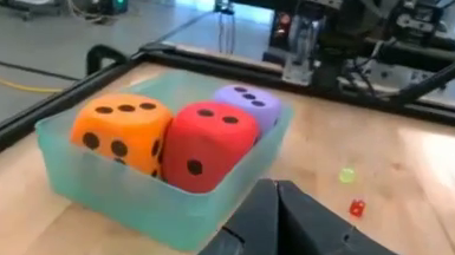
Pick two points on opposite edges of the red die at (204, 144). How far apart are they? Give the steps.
Actual span ≈ 7.3 cm
Edge pixels: (175, 117), (231, 168)
Span in pixels = √((231 - 175)² + (168 - 117)²) = 76 px
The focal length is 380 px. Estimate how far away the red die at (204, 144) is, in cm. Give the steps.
Depth = focal length · actual span / span in pixels = 380 · 7.3 / 76 = 36.5 cm
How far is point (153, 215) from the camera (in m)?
0.32
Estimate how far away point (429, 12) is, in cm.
48.7
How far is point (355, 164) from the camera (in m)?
0.52
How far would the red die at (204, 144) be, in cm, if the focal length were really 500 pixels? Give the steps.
Depth = focal length · actual span / span in pixels = 500 · 7.3 / 76 = 48.0 cm
